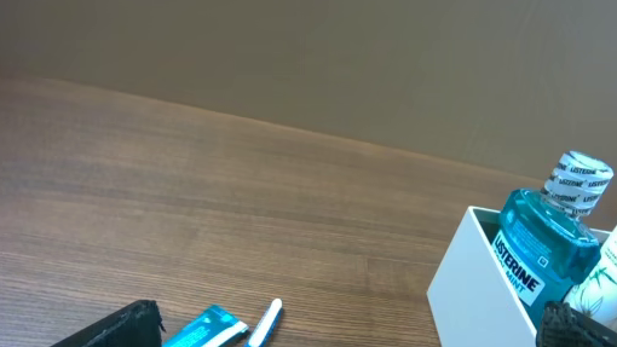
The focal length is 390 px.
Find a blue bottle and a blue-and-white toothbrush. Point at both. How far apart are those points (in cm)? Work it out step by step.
Blue bottle: pixel (546, 244), depth ≈ 25.4 cm
Blue-and-white toothbrush: pixel (266, 325), depth ≈ 27.9 cm
Difference across the image ≈ 19.7 cm
Depth difference = 27.9 − 25.4 = 2.5 cm
Distance = √(difference across the image² + depth difference²) = √(19.7² + 2.5²) = 19.9 cm
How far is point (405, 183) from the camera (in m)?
0.54
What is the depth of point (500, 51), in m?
0.56
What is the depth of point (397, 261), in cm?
39.3
